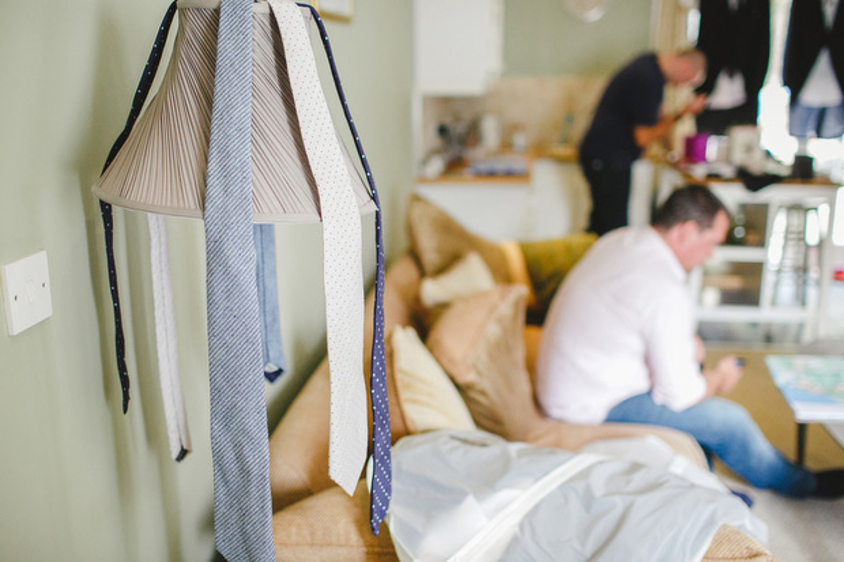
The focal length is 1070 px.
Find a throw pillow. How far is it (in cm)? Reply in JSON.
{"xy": [489, 359], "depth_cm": 293.5}
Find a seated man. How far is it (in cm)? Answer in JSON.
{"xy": [656, 346], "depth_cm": 318.9}
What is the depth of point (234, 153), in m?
1.844
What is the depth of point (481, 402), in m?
2.903
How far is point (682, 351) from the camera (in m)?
3.195
